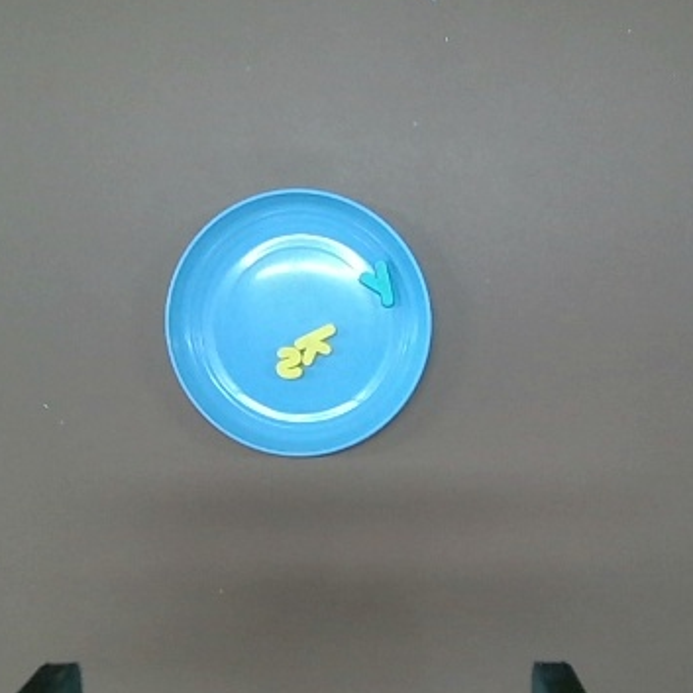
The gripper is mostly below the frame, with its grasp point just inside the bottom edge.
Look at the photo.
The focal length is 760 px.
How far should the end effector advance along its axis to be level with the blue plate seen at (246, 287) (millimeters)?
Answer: 427 mm
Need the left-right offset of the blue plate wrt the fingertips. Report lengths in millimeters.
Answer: left by 75 mm
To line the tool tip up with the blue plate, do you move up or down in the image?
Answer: up
